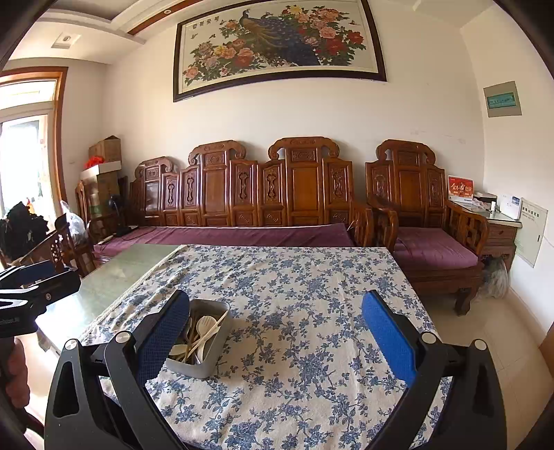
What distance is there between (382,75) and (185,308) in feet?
6.078

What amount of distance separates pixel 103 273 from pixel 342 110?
1817mm

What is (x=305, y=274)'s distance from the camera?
28.49 inches

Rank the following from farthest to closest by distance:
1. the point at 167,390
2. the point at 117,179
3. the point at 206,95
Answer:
the point at 117,179 → the point at 206,95 → the point at 167,390

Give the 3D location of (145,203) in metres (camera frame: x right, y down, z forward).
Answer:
(-1.291, -0.301, 1.818)

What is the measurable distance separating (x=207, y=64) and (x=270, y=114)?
0.780m

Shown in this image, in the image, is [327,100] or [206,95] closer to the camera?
[327,100]

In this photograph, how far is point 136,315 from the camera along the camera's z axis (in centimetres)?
51.8

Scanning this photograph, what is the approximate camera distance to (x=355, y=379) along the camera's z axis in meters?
0.327

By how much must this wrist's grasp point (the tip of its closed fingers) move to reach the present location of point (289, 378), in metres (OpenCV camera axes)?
(0.025, 0.250, 0.221)

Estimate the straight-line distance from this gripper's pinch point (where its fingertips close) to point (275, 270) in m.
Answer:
0.641

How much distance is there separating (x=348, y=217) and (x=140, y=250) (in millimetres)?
1367

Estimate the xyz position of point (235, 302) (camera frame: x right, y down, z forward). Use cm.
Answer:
(-11.8, 20.2, 59.7)

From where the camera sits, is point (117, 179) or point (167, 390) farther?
point (117, 179)

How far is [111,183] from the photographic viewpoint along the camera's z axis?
5.442 feet

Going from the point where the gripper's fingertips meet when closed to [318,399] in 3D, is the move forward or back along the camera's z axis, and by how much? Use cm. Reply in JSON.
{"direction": "forward", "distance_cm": 16.9}

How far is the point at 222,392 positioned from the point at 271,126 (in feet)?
5.331

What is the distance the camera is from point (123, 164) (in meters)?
1.824

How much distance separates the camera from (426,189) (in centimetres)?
130.7

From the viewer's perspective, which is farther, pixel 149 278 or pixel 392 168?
pixel 392 168

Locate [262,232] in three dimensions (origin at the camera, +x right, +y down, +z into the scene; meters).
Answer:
(-0.090, -0.011, 1.454)

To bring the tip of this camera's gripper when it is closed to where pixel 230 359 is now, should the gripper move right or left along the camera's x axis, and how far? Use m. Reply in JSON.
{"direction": "left", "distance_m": 0.101}

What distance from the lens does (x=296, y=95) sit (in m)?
1.369

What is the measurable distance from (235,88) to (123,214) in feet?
5.206

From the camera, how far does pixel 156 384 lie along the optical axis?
314mm

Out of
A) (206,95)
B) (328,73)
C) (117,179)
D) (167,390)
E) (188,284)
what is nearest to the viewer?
(167,390)

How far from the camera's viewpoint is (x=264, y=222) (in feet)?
5.254
